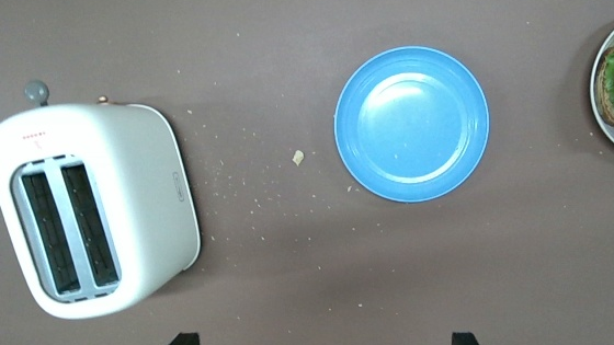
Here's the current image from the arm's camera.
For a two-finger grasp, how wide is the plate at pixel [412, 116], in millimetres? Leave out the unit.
199
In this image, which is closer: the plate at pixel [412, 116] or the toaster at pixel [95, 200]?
toaster
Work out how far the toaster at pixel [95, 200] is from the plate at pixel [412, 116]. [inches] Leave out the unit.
14.8
